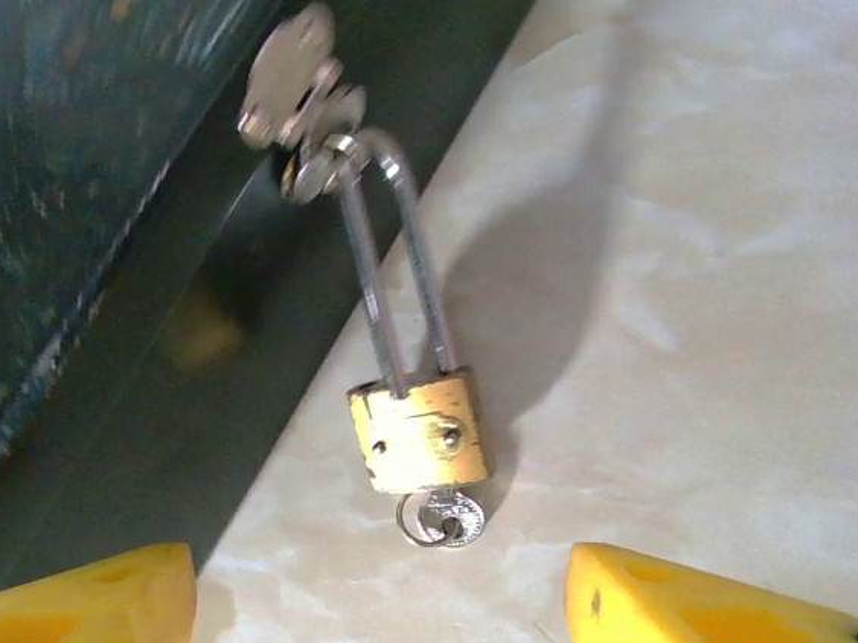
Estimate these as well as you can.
For which would a laser rangefinder at the camera measure a shorter light flight time: the key at x=441, y=518 or the metal latch at x=297, y=105?
Answer:
the metal latch
Turn this picture upside down. Is the metal latch at x=297, y=105 then on the left or right of the key at x=441, y=518?
Answer:
right
To push the key at x=441, y=518 toward the metal latch at x=297, y=105, which side of the key at x=441, y=518 does my hand go on, left or right, from the camera's view?
Answer:
right
